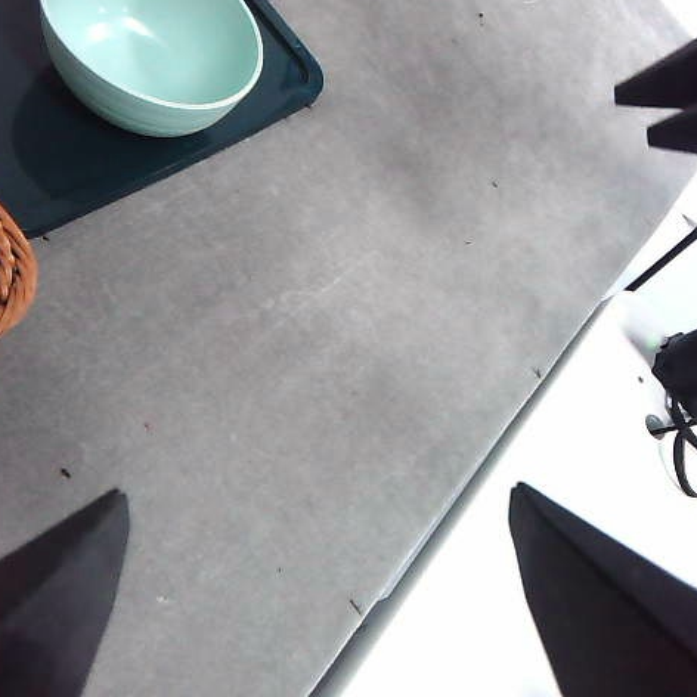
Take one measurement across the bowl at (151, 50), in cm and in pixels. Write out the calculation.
Physical span ≈ 11.1 cm
Edges: (53, 62), (262, 62)
Apparent span = 262 − 53 = 209 px
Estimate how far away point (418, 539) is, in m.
0.380
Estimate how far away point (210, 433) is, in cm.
34.8
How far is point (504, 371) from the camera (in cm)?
46.3
